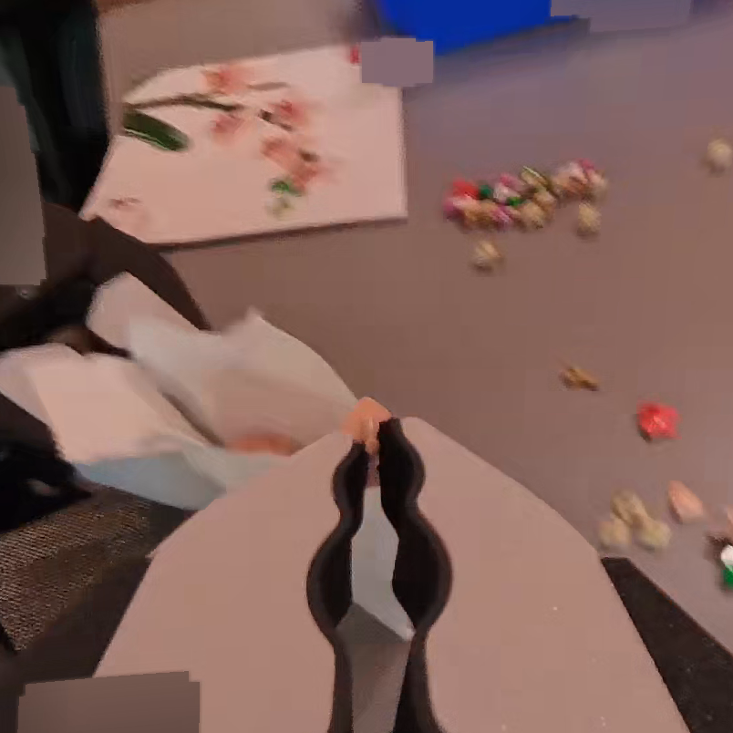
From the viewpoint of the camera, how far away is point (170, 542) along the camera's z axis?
9.6cm

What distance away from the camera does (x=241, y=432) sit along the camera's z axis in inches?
8.68

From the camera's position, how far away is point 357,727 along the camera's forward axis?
8.04 inches

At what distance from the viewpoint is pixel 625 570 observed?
0.09m

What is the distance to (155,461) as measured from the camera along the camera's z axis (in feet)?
0.66

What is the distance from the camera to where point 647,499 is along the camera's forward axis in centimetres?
24.8

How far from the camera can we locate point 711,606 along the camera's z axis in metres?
0.22

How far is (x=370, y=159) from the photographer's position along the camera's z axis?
43.3 centimetres
